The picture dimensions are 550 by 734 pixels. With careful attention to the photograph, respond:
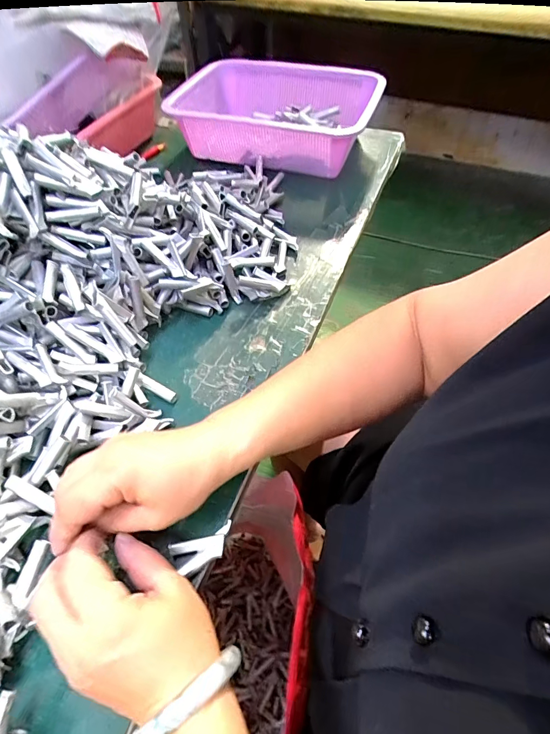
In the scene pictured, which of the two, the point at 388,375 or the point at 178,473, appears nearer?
the point at 178,473

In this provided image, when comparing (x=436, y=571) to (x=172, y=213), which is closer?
(x=436, y=571)

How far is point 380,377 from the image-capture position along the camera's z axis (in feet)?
0.982

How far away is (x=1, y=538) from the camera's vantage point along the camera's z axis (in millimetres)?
271

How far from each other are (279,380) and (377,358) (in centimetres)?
7.9

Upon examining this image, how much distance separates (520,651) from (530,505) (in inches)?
1.97

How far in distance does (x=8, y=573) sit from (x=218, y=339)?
25.2 cm

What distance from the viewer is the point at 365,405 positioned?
0.306 meters

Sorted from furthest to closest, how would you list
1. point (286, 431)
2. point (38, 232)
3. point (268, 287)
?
point (268, 287) → point (38, 232) → point (286, 431)

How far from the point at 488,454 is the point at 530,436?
0.019m

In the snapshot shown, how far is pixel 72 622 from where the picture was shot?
0.203 meters

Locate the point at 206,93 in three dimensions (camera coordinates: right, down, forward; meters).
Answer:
(-0.106, -0.424, 0.602)

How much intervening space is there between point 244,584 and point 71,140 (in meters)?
0.727

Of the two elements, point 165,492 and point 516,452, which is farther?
point 165,492

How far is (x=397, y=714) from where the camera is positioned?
0.501 feet

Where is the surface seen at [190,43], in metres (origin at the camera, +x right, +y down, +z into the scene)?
(-0.283, -1.091, 1.306)

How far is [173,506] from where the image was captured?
0.821ft

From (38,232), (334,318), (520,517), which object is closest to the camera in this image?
(520,517)

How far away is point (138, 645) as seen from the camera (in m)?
0.201

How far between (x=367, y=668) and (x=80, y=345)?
31.9 cm

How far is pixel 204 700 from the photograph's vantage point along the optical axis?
7.92 inches

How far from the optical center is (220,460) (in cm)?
26.5

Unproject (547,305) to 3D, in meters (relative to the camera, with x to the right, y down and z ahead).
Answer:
(0.133, -0.030, 0.189)
